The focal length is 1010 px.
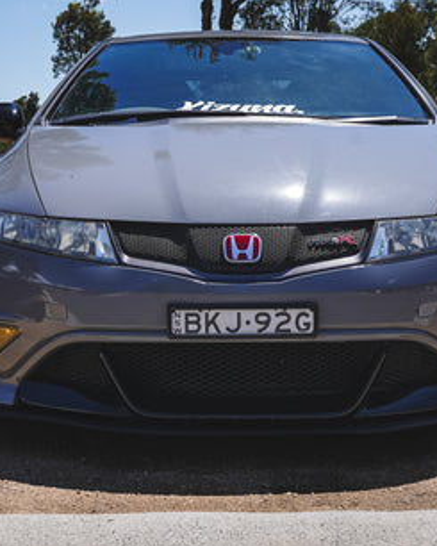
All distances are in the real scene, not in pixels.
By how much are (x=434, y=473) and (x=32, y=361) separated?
1284 mm

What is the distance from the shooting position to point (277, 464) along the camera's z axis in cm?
323

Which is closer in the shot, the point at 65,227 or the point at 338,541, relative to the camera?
the point at 338,541

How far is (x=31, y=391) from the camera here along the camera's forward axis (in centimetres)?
318

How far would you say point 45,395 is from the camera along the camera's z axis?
10.4ft

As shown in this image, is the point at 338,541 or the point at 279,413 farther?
the point at 279,413

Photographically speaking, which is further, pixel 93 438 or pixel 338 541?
pixel 93 438

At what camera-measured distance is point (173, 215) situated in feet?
9.98

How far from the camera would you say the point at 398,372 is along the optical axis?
3.11 m

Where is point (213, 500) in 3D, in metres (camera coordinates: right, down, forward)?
(-0.02, 0.65, 2.93)

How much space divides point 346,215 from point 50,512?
1216mm

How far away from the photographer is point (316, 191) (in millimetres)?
3152

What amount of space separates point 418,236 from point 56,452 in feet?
4.49

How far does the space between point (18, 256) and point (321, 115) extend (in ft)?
4.88

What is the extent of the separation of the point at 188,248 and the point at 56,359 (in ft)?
1.79

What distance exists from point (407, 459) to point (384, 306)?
1.90 ft

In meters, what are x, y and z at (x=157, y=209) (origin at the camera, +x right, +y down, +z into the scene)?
(-0.19, -0.19, 3.07)

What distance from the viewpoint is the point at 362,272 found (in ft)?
9.78

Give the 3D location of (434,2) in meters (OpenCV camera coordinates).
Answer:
(14.74, -18.44, 67.72)

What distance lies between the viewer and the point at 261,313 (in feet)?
9.66

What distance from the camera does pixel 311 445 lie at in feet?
11.2
